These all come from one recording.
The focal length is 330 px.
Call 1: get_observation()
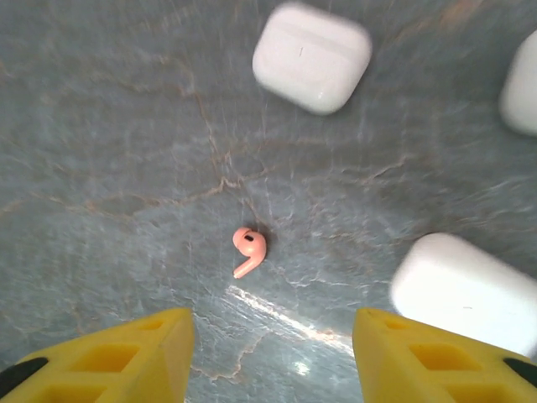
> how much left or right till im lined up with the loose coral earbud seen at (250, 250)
The sideways correction needed to align the end effector with the loose coral earbud seen at (250, 250) is 0.013 meters to the left.
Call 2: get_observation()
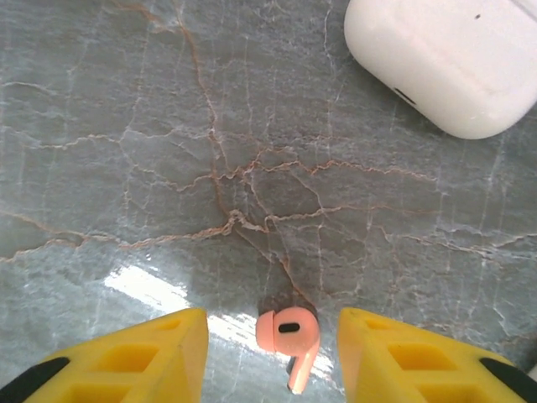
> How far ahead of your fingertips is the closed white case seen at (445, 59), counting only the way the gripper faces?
Along the tool axis, the closed white case seen at (445, 59) sits beyond the tool tip by 0.024 meters.
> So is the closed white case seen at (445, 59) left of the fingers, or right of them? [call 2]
With the gripper as reference, the closed white case seen at (445, 59) sits to the right.
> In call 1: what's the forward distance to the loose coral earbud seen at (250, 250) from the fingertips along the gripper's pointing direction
The remaining forward travel before the fingers are even with the loose coral earbud seen at (250, 250) is 0.087 meters.
